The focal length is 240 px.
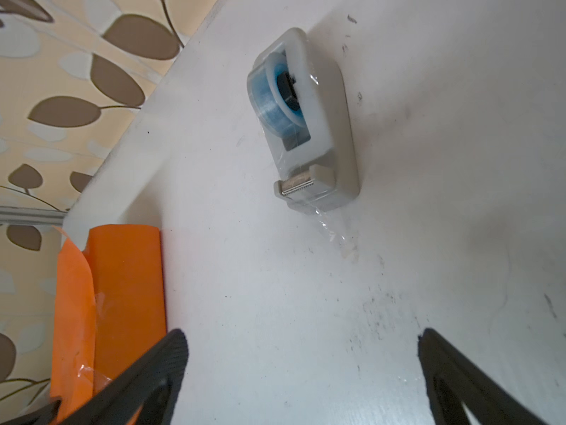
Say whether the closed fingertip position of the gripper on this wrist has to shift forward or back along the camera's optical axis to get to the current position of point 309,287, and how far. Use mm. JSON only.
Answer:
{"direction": "forward", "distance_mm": 91}

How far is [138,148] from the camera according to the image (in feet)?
1.461

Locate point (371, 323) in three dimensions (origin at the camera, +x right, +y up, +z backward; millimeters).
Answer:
(59, -68, -154)

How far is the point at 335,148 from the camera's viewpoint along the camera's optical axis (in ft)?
0.507

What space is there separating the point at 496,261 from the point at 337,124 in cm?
11.8

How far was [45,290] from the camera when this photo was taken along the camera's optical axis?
710 mm

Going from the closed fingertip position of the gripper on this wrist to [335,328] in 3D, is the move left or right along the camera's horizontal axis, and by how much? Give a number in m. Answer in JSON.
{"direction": "right", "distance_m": 0.031}

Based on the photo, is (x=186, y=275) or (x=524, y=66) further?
(x=186, y=275)

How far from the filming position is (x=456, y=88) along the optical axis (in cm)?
13.5

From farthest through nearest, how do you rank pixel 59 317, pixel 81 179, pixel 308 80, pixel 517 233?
pixel 81 179, pixel 59 317, pixel 308 80, pixel 517 233

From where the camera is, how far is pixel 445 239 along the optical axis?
13.2cm

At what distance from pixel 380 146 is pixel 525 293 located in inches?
4.29

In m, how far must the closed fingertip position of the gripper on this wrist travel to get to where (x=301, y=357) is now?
0.106

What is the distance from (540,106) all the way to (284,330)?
0.211m

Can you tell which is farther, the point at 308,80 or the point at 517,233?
the point at 308,80

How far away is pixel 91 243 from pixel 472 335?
35.9 cm

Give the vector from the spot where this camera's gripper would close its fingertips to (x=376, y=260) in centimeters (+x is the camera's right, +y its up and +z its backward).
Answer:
(5.7, 1.8, -6.0)

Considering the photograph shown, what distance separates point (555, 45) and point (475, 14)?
46 mm

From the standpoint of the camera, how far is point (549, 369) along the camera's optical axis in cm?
10.1

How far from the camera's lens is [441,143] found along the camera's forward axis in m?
0.137

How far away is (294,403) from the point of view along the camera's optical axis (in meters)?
0.184

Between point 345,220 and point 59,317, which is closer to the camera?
point 345,220

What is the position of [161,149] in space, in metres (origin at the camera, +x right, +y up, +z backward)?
(-0.186, 0.092, -0.384)

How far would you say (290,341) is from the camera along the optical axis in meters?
0.192

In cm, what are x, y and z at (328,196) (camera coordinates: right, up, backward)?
(3.1, 1.0, -15.7)

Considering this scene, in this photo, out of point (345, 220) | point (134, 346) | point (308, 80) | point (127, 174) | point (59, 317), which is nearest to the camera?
point (308, 80)

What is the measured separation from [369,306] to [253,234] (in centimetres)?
12.1
